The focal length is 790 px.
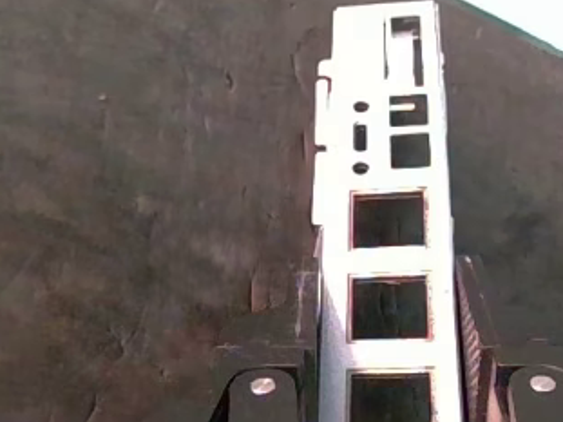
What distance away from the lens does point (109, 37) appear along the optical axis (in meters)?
0.180

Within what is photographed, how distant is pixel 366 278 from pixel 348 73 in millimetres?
52

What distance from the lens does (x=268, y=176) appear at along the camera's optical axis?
0.623ft

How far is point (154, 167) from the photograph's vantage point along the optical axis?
0.175m

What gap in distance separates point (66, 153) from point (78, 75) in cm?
1.9

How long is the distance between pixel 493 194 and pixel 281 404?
5.45 inches

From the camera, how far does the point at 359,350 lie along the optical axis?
5.70 inches

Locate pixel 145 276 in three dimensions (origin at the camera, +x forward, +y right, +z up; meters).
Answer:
(0.165, -0.028, -0.014)

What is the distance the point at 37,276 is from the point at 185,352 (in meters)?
0.033

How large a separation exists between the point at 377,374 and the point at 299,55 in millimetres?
96

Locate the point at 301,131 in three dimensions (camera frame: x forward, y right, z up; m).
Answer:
(0.200, 0.005, 0.019)

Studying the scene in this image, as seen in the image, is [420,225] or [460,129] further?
[460,129]

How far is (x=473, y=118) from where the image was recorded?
240 mm

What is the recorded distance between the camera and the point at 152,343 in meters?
0.161

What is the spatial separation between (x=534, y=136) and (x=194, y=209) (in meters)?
0.129

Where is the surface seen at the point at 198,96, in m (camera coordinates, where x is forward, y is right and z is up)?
(0.187, -0.019, 0.026)

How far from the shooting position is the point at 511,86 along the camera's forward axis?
255 mm

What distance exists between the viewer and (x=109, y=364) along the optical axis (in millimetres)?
155

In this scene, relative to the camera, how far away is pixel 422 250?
0.155 metres

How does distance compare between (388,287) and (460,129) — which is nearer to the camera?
(388,287)
